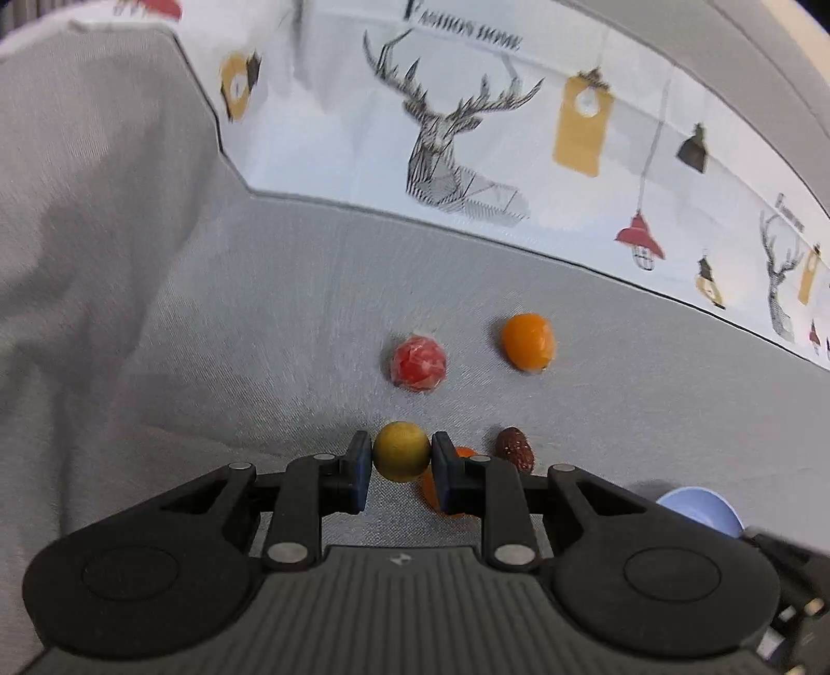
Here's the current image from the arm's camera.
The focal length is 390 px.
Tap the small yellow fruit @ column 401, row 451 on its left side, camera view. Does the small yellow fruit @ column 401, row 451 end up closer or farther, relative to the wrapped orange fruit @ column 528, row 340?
closer
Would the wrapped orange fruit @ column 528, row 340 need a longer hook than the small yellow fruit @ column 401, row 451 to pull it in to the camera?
yes
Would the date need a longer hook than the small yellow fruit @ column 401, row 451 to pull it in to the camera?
yes
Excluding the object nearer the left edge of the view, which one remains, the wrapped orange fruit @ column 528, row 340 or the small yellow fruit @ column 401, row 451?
the wrapped orange fruit
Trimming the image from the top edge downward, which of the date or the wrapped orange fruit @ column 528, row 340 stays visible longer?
the date
